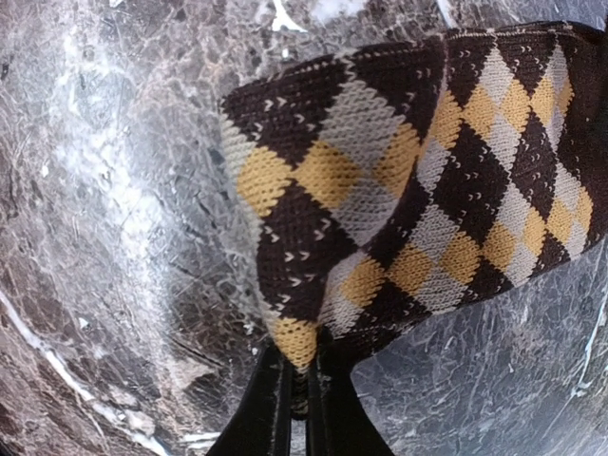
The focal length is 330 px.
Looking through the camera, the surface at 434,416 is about 11.8cm away.
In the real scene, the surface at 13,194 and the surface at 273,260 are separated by 8.1cm, point to point.
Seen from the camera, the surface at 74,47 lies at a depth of 6.4cm.
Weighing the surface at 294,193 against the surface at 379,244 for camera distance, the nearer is the surface at 294,193.
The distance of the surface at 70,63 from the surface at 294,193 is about 7.1cm.
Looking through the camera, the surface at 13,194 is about 7.1cm away.
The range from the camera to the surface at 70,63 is 6.5cm.
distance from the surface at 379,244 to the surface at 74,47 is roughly 9.8cm
